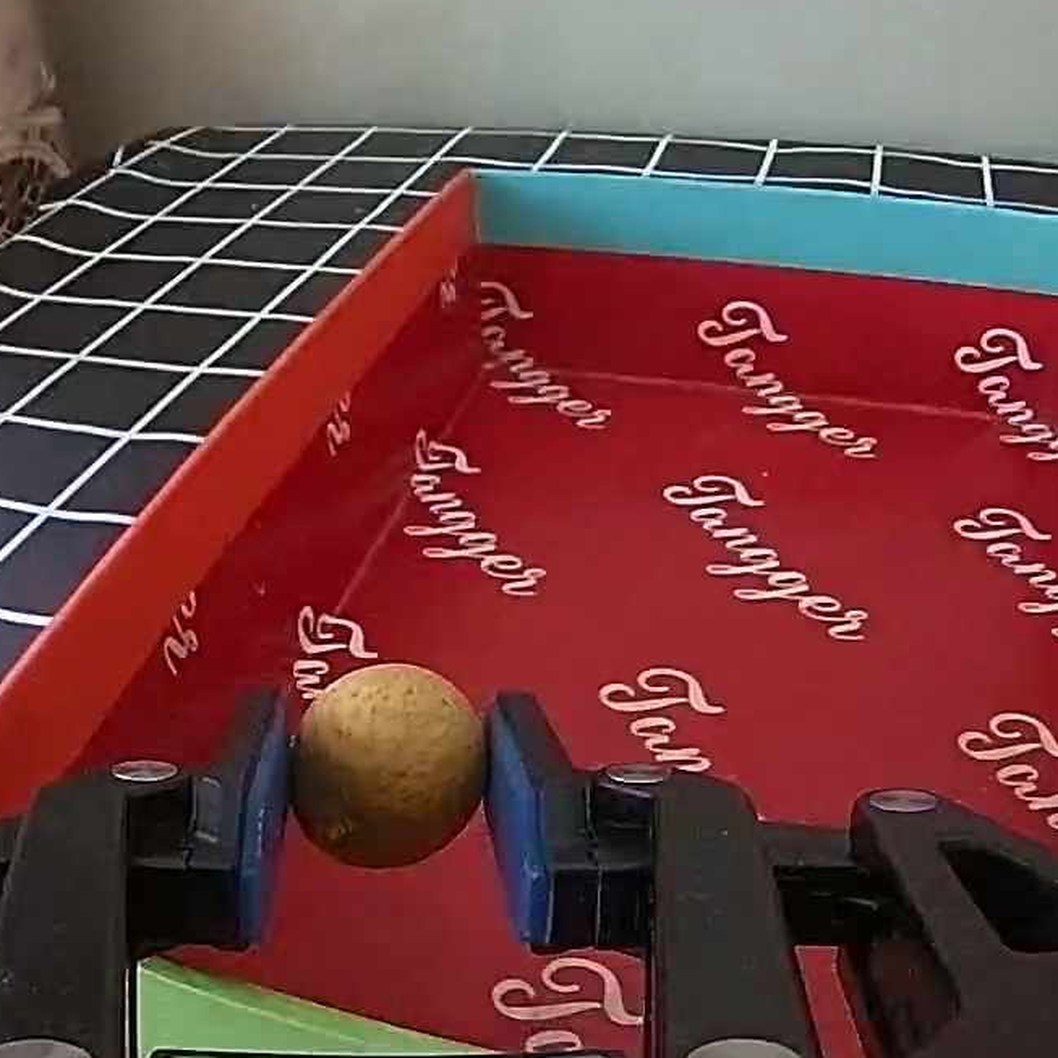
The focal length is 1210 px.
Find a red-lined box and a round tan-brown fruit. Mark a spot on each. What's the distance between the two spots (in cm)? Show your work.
Red-lined box: pixel (733, 541), depth ≈ 25.3 cm
Round tan-brown fruit: pixel (392, 765), depth ≈ 12.2 cm
Gap in the image plane ≈ 7.5 cm
Depth gap = 25.3 - 12.2 = 13.1 cm
Straight-line distance = sqrt(gap in the image plane^2 + depth gap^2) = sqrt(7.5^2 + 13.1^2) = 15.1 cm
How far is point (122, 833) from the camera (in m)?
0.089
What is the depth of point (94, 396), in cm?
34.9
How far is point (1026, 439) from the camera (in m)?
0.273
